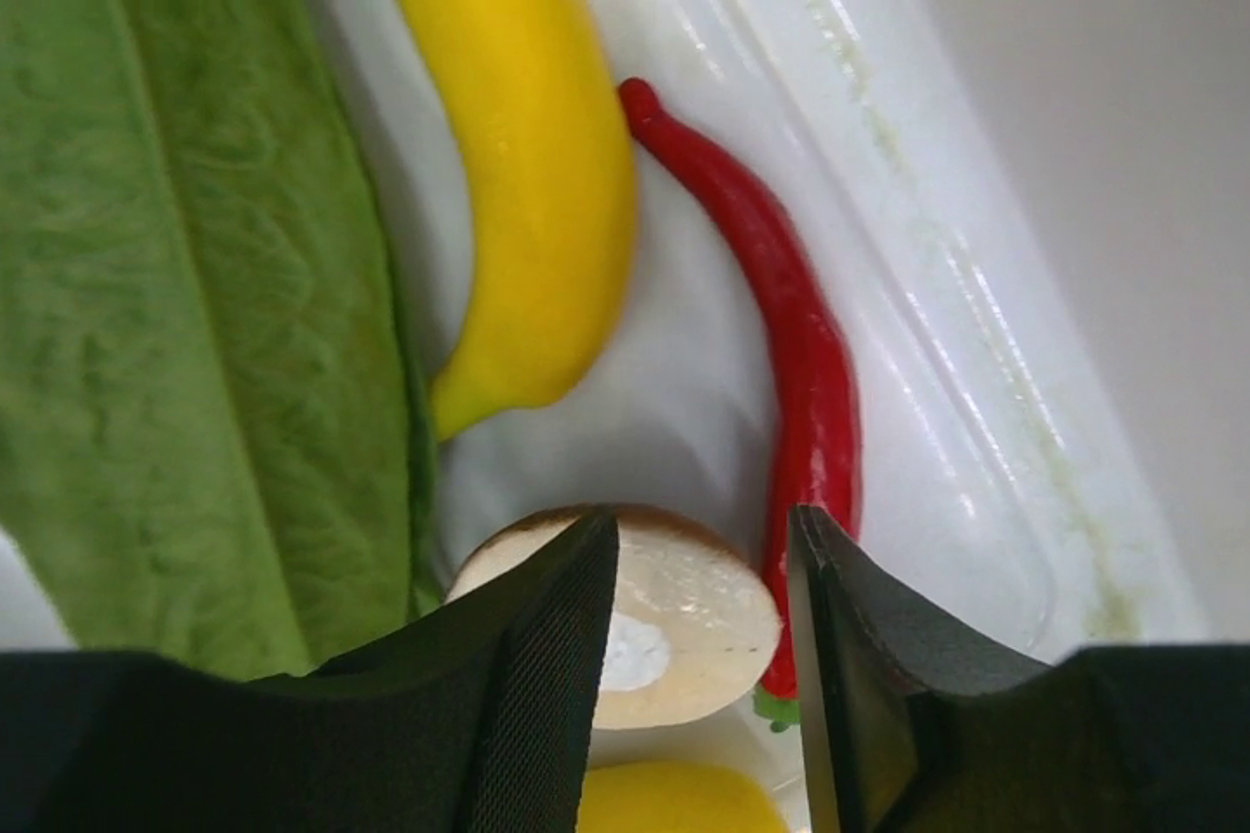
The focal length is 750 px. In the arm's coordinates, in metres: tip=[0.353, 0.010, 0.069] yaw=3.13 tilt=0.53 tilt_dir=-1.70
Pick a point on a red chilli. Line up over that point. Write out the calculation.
Red chilli: at (815, 464)
Where the gripper would land: (694, 427)
Offset right in the picture ≈ 0.029 m
Offset up in the picture ≈ -0.004 m
Picture right, in the arm's axes = (cos(yaw), sin(yaw)) = (cos(3.13), sin(3.13)) = (-1.000, 0.012)
Picture up, in the arm's axes = (-sin(yaw), cos(yaw)) = (-0.012, -1.000)
Move = offset right × picture right + offset up × picture up = 0.029 × (-1.000, 0.012) + (-0.004) × (-0.012, -1.000) = (-0.029, 0.004) m
Target = tip + move = (0.353, 0.010) + (-0.029, 0.004) = (0.324, 0.014) m
Distance to move = √((-0.029)² + 0.004²) = 0.029 m
Lined up before moving (within 0.02 m)? 0.029 ≥ 0.02, so no
